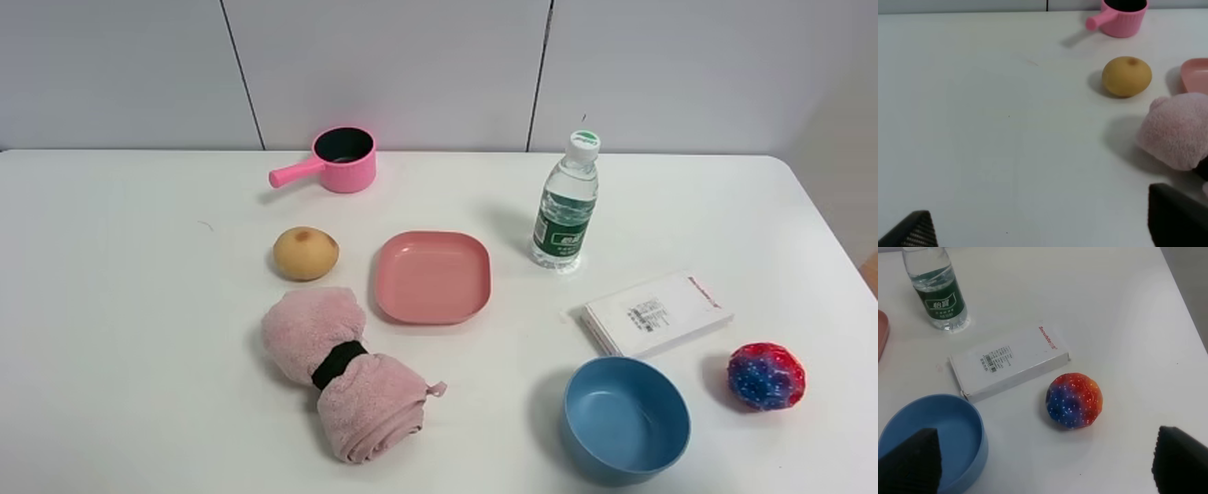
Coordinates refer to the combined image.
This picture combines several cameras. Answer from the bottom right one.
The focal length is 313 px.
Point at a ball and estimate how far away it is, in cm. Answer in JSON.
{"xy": [1075, 400], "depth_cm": 35.4}
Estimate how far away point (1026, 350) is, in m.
0.446
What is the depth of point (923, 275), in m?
0.427
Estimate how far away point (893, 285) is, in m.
0.594
